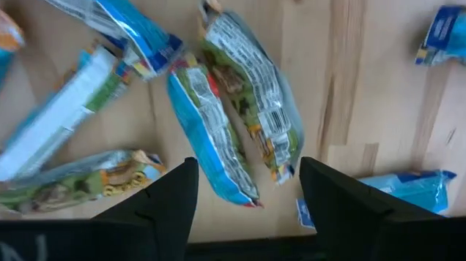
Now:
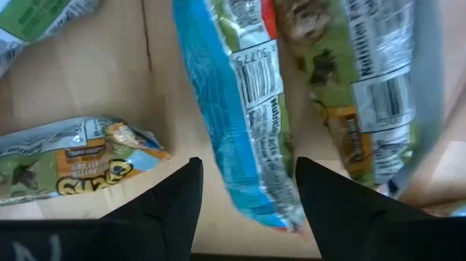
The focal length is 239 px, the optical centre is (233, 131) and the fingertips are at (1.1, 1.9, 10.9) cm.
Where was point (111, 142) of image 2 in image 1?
[133, 161]
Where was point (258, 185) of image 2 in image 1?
[225, 175]
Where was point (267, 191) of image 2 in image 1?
[233, 179]
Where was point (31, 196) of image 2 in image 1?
[85, 198]
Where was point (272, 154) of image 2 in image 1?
[231, 157]
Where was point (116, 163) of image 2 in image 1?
[137, 173]
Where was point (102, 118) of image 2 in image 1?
[124, 149]
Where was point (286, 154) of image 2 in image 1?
[240, 156]
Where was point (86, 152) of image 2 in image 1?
[117, 169]
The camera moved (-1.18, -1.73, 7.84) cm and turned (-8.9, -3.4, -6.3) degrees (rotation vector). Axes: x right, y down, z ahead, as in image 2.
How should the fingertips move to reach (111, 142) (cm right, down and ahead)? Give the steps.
Same point in image 1: (133, 161)
Lens distortion: small
With the camera's turn undone = (133, 161) rotated by (8.9, 3.4, 6.3) degrees = (149, 113)
Shift in x = 149 - 111 = 38 px
Pixels from centre = 149 - 233 = -84 px
Depth = (focal length * move right - pixels from centre * move ahead) / shift = (239 * (-1.18) - (-84) * 7.84) / 38 = (-282.02 - (-658.56)) / 38 = 376.54 / 38 = 9.9 cm
Right of the camera = (x - centre x) * depth / focal length = (111 - 233) * 9.9 / 239 = -5.1 cm
Down from the camera = (y - centre y) * depth / focal length = (142 - 131) * 9.9 / 239 = 0.5 cm
Offset = (right, down, depth) - fingertips = (-5.1, 0.5, 9.9) - (1.1, 1.9, 10.9) = (-6.2, -1.4, -1.0) cm
Is that point where the fingertips would close? no
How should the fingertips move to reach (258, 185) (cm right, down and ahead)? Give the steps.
Same point in image 1: (225, 175)
Lens distortion: small
With the camera's turn undone = (225, 175) rotated by (8.9, 3.4, 6.3) degrees = (237, 137)
Shift in y = 137 - 185 = -48 px
Pixels from centre = 137 - 131 = 6 px
Depth = (focal length * move down - pixels from centre * move ahead) / shift = (239 * (-1.73) - 6 * 7.84) / (-48) = (-413.47 - 47.04) / (-48) = -460.51 / (-48) = 9.6 cm
Right of the camera = (x - centre x) * depth / focal length = (258 - 233) * 9.6 / 239 = 1.0 cm
Down from the camera = (y - centre y) * depth / focal length = (185 - 131) * 9.6 / 239 = 2.2 cm
Offset = (right, down, depth) - fingertips = (1.0, 2.2, 9.6) - (1.1, 1.9, 10.9) = (-0.1, 0.3, -1.3) cm
Is that point where the fingertips would close? yes
